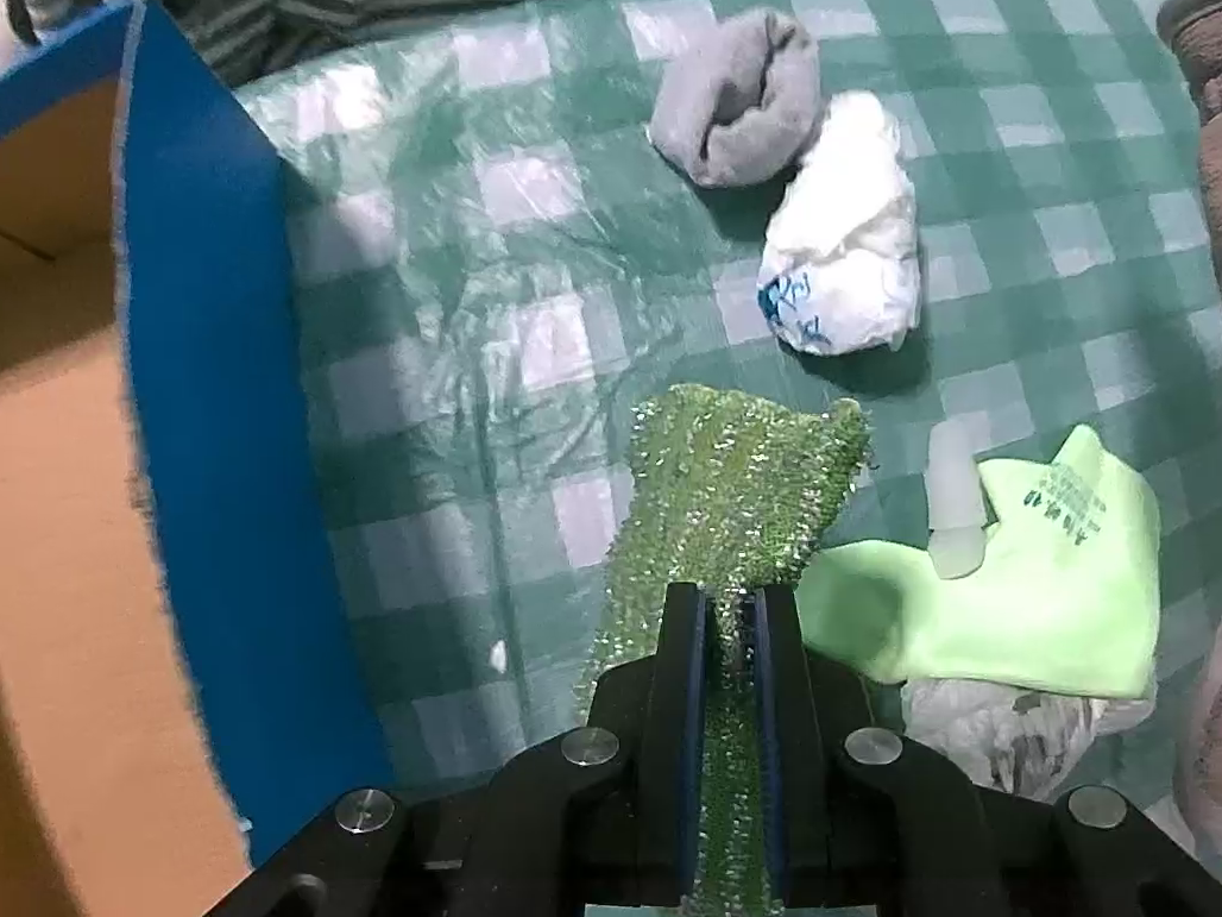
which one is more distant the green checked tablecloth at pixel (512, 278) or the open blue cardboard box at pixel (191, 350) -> green checked tablecloth
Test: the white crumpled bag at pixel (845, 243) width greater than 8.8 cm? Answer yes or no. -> No.
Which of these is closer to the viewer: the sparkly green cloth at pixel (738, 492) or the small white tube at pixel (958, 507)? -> sparkly green cloth
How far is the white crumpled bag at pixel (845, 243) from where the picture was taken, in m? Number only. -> 0.215
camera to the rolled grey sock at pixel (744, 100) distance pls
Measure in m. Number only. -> 0.219
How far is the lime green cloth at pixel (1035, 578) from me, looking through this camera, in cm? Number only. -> 24.1
